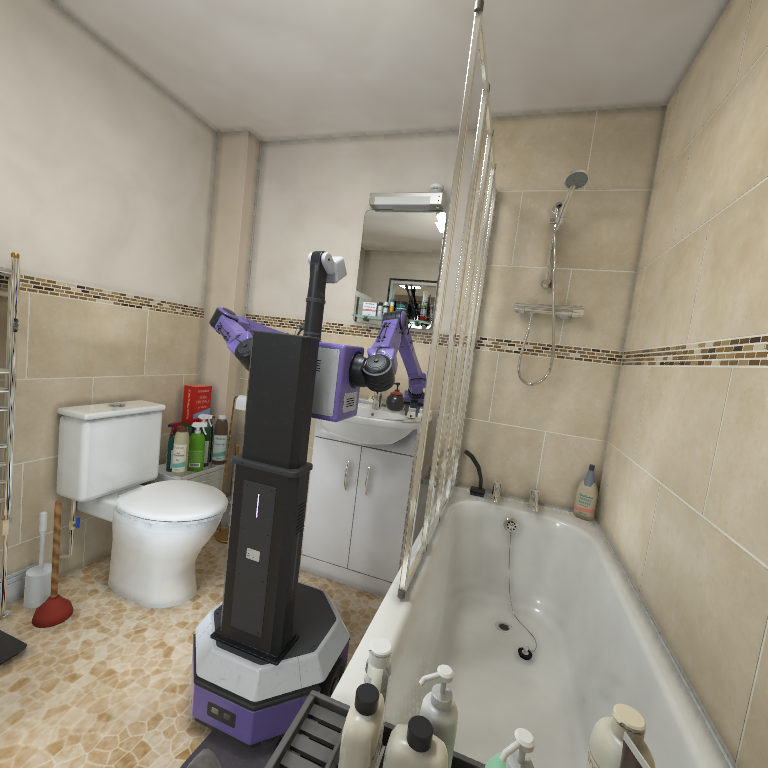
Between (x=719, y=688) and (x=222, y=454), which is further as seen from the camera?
(x=222, y=454)

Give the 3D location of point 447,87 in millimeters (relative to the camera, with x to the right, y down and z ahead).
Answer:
(273, -1273, 1651)

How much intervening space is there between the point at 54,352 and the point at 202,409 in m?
0.79

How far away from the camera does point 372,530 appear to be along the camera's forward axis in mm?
1908

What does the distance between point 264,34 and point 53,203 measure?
1.07m

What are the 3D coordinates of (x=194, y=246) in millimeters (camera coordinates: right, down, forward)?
(-1096, -795, 2223)

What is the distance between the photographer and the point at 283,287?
7.570 feet

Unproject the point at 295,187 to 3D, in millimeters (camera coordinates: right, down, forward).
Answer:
(-518, -1151, 2251)

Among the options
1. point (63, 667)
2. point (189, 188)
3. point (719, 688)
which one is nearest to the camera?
point (719, 688)

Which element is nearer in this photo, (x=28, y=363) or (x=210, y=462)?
(x=28, y=363)

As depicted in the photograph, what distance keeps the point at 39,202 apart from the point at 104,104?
548mm

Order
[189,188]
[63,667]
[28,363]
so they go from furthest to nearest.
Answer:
1. [189,188]
2. [28,363]
3. [63,667]

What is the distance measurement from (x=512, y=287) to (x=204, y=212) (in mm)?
1804

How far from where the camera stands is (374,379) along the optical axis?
1210mm

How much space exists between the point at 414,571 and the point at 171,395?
1.78m

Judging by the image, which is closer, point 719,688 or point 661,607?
point 719,688

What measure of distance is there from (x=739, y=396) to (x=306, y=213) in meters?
2.12

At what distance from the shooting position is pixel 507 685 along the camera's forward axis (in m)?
1.28

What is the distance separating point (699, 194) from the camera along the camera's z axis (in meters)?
1.15

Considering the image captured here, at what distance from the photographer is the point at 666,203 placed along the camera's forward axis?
142.5 centimetres

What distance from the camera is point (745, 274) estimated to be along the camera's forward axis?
2.782ft

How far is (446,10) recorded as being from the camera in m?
1.28

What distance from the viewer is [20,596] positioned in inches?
63.33
